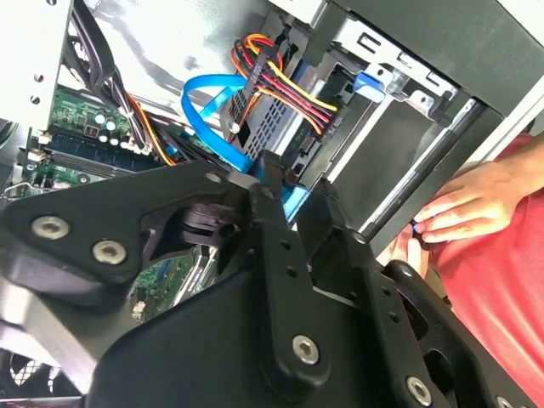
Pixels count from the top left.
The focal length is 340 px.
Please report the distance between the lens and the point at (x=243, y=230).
About 11.5 cm.
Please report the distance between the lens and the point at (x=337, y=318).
About 8.7 cm.
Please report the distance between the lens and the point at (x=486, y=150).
About 46.6 cm.
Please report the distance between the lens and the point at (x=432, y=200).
About 47.5 cm.
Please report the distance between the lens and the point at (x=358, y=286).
About 9.9 cm.
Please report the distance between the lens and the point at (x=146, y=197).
About 8.9 cm.
